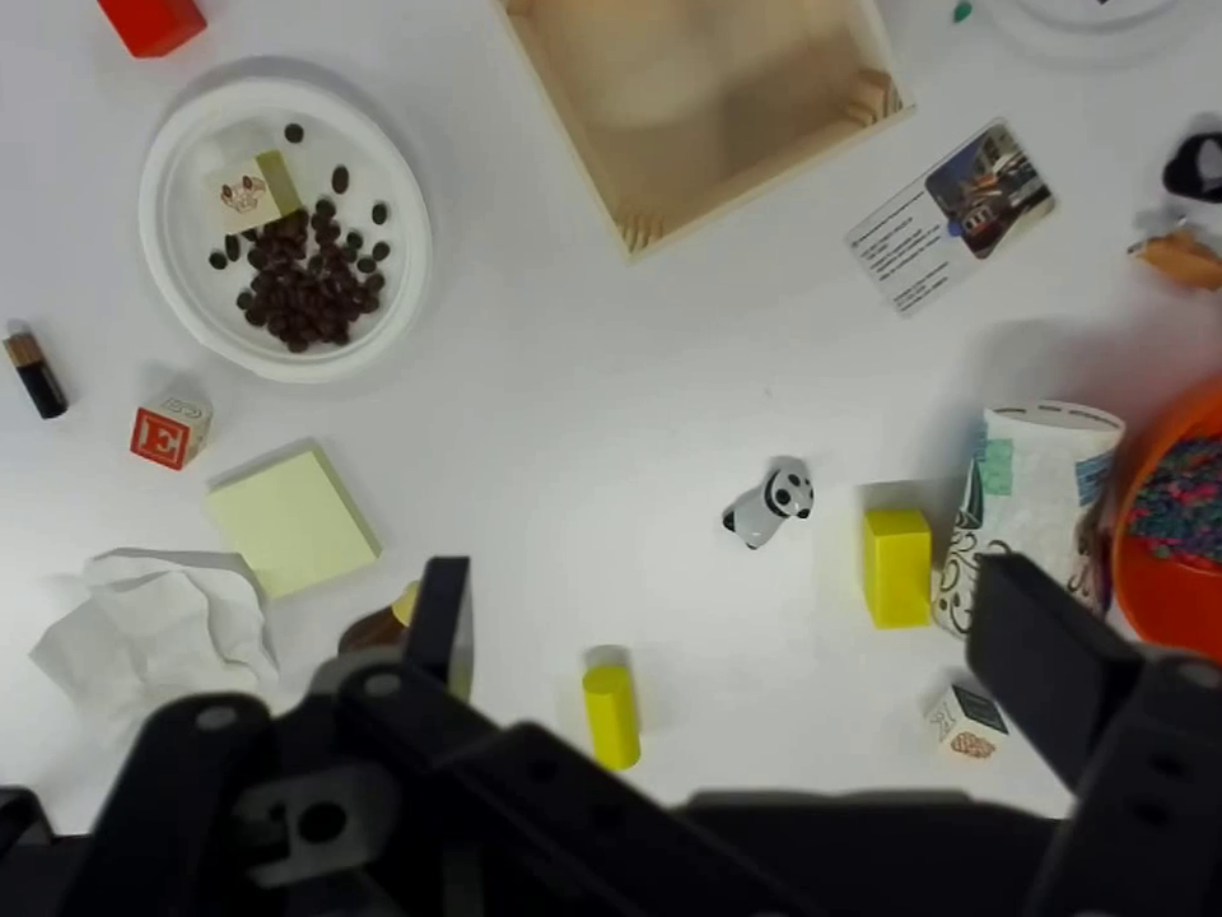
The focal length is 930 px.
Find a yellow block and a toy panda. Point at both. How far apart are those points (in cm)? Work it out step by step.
Yellow block: pixel (896, 567), depth ≈ 49.8 cm
Toy panda: pixel (768, 508), depth ≈ 52.4 cm
Gap in the image plane ≈ 6.9 cm
Depth gap = 52.4 − 49.8 = 2.6 cm
Distance = √(gap in the image plane² + depth gap²) = √(6.9² + 2.6²) = 7.4 cm
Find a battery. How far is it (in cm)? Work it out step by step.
Location: (35, 375)
Opposite edges: (11, 327), (58, 415)
Size in the image = √((58 − 11)² + (415 − 327)²) = 100 px
True size ≈ 5.4 cm
Depth = focal length × true size / size in the image = 930 × 5.4 / 100 = 50.2 cm
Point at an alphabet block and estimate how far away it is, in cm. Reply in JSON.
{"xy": [169, 433], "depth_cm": 51.1}
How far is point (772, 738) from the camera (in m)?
0.599
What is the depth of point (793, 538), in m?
0.533
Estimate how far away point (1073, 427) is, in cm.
42.0
